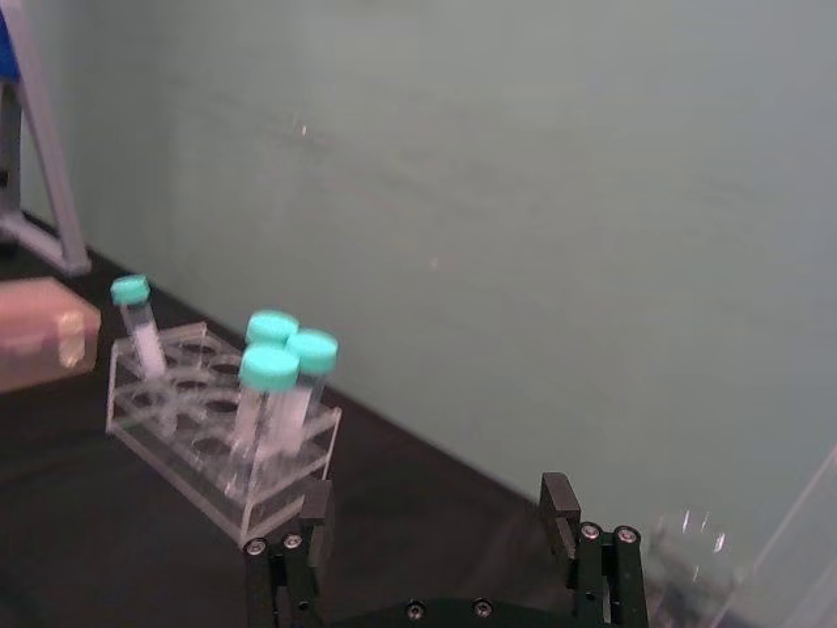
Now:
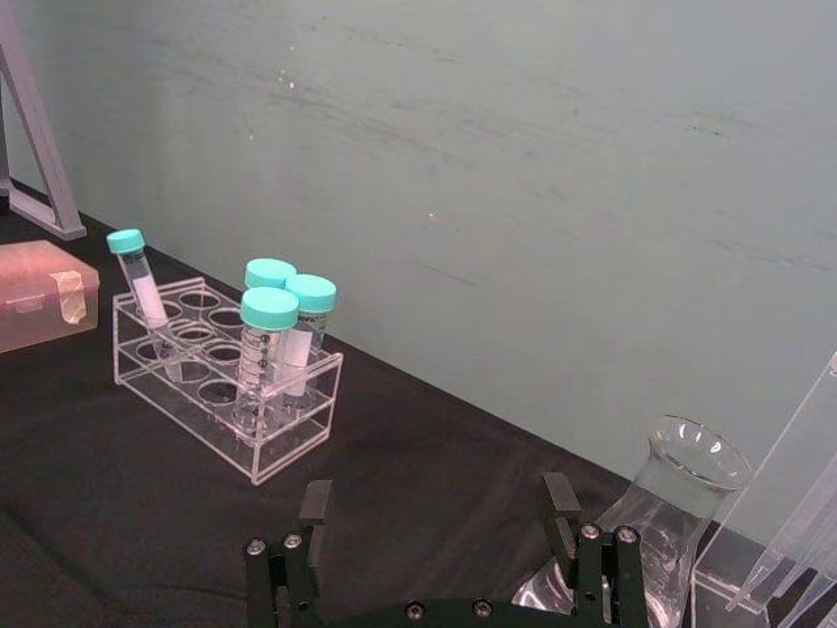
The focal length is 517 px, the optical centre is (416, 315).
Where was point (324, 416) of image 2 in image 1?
[319, 473]
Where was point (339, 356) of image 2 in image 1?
[337, 414]
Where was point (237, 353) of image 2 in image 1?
[234, 407]
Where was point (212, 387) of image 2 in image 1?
[206, 440]
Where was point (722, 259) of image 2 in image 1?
[724, 323]
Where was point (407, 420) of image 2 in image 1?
[402, 480]
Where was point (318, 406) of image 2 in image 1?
[313, 462]
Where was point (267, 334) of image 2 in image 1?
[265, 394]
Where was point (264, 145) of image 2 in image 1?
[274, 187]
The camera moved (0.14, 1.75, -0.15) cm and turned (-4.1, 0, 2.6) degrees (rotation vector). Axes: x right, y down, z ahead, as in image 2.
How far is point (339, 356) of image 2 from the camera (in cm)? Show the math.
Match in image 1: (337, 414)
Lens distortion: small
With the camera's turn undone = (337, 414) rotated by (4.1, 0, -2.6) degrees = (342, 380)
Parallax in y = 380 - 356 = 24 px
Pixels from centre = 380 - 315 = 65 px
Depth = (focal length * move down - pixels from centre * move ahead) / parallax = (517 * 1.75 - 65 * (-0.15)) / 24 = (904.75 - (-9.75)) / 24 = 914.5 / 24 = 38.1 cm
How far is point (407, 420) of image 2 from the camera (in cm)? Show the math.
Match in image 1: (402, 480)
Lens distortion: small
With the camera's turn undone = (402, 480) rotated by (4.1, 0, -2.6) degrees = (409, 441)
Parallax in y = 441 - 420 = 21 px
Pixels from centre = 441 - 315 = 126 px
Depth = (focal length * move down - pixels from centre * move ahead) / parallax = (517 * 1.75 - 126 * (-0.15)) / 21 = (904.75 - (-18.9)) / 21 = 923.65 / 21 = 44.0 cm
